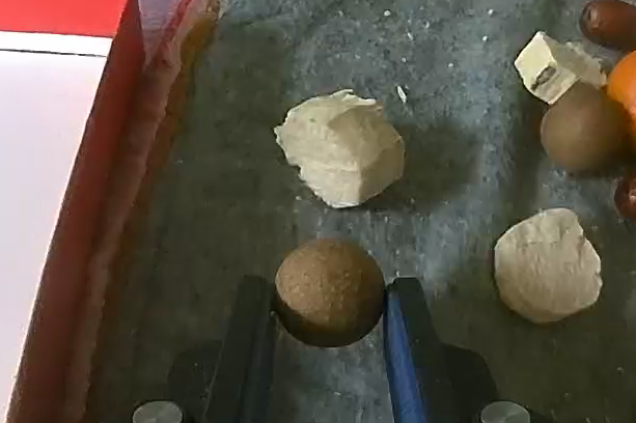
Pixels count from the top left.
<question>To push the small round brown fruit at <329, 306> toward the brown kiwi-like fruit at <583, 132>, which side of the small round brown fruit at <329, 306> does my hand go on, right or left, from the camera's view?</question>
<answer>Left.</answer>
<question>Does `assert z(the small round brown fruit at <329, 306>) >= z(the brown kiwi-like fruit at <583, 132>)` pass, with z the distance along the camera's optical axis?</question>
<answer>No.</answer>
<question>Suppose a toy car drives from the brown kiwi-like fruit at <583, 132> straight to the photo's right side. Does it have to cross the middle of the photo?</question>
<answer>No.</answer>
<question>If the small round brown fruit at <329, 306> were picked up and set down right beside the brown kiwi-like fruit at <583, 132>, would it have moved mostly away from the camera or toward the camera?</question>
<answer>Away from the camera.</answer>
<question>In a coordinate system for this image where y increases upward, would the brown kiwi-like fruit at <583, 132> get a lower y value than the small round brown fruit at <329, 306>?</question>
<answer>No.</answer>
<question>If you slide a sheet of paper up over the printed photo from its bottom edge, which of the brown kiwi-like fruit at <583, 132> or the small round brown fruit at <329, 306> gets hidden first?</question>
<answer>The small round brown fruit.</answer>
